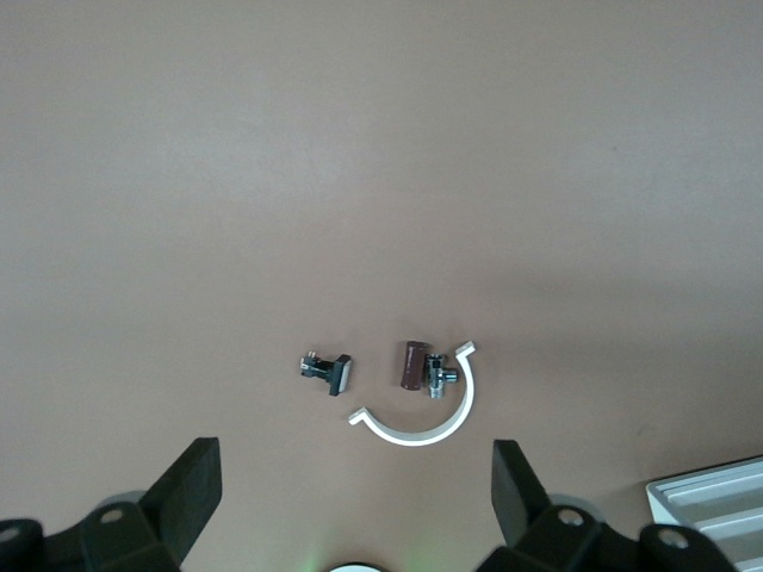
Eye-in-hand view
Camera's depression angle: 80 deg
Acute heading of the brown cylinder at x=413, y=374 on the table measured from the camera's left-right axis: 82 deg
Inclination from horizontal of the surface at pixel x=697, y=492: 34 deg
